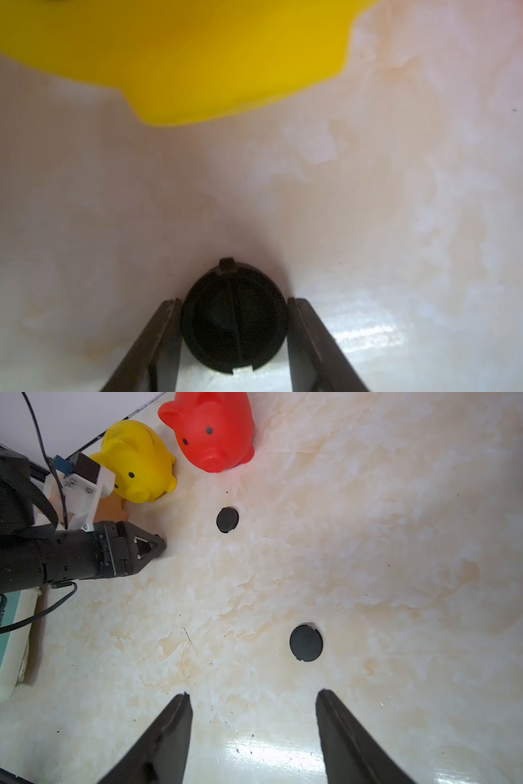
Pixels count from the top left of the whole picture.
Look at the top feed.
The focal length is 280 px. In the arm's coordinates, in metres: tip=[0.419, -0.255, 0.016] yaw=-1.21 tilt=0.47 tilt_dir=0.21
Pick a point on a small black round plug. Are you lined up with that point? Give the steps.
Small black round plug: pixel (233, 326)
Going straight down, the gripper lands at: (231, 316)
Gap right in the picture ≈ 0.001 m
Gap up in the picture ≈ -0.001 m
Picture right, in the arm's axes = (cos(yaw), sin(yaw)) = (cos(-1.21), sin(-1.21)) = (0.353, -0.936)
Picture up, in the arm's axes = (-sin(yaw), cos(yaw)) = (0.936, 0.353)
Move = gap right × picture right + gap up × picture up = 0.001 × (0.353, -0.936) + (-0.001) × (0.936, 0.353) = (-0.001, -0.001) m
Target = tip + move = (0.419, -0.255) + (-0.001, -0.001) = (0.418, -0.256) m
Length of the move = √((-0.001)² + (-0.001)²) = 0.001 m
Lined up (within 0.02 m)? 0.001 < 0.02, so yes
